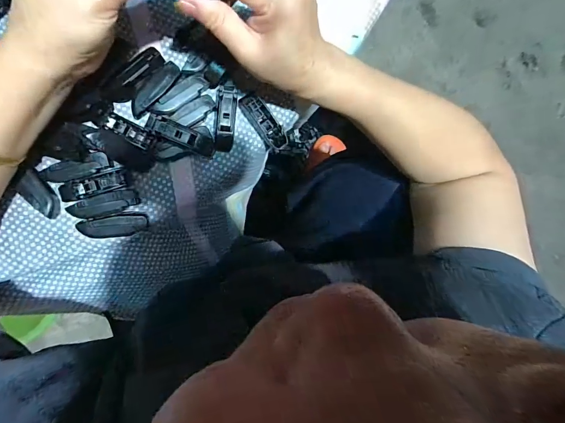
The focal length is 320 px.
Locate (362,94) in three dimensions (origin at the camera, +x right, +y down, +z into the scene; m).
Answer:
(0.062, -0.095, 0.261)

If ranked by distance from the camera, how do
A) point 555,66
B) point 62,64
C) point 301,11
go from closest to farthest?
point 62,64, point 301,11, point 555,66

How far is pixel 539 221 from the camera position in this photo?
1.504 meters

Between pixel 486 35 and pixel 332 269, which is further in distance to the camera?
pixel 486 35

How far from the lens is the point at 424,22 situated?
1.213 metres

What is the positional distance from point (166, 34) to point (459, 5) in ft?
4.696

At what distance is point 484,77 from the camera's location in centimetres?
127.4

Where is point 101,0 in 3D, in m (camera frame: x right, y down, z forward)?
(-0.096, -0.112, 0.156)

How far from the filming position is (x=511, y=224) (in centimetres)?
30.5

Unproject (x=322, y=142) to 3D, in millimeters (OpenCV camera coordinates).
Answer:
(89, -163, 752)

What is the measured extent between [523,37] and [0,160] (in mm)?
1690

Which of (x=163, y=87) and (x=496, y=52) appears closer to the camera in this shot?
(x=163, y=87)

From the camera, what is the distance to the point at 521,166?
4.814 feet

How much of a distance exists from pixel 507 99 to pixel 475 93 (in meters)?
0.166

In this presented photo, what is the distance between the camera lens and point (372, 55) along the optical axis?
4.039 feet

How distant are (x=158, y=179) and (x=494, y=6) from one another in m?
1.556

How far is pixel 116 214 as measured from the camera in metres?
0.263

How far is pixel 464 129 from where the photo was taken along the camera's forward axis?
307mm

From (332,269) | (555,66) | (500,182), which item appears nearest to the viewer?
(500,182)

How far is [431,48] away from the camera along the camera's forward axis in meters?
1.205

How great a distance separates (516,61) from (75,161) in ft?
5.309

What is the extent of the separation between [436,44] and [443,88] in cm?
16.2
